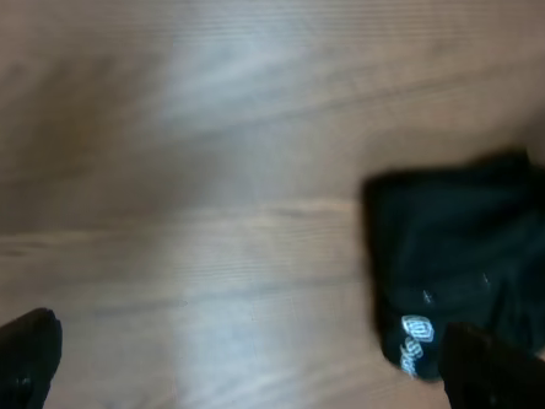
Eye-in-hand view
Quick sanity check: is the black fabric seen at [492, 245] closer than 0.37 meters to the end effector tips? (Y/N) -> Y
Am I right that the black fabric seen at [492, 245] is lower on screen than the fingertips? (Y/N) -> N
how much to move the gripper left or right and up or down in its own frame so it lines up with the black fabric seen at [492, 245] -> right by 0.192 meters, then down by 0.107 meters
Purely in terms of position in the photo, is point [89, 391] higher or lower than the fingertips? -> lower
